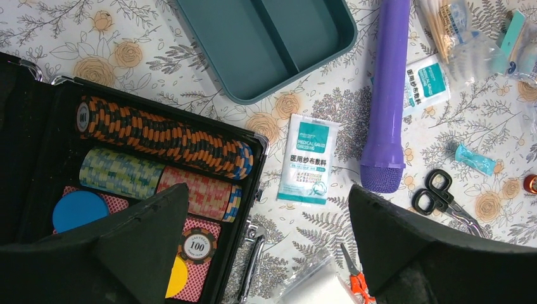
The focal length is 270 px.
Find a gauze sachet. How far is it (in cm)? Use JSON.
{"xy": [312, 135], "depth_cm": 31.6}
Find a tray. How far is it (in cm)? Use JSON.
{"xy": [267, 39], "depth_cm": 29.9}
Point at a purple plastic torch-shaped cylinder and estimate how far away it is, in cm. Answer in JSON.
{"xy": [383, 164], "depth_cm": 28.6}
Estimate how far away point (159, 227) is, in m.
0.11
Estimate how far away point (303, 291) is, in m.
0.32
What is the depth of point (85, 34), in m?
0.27
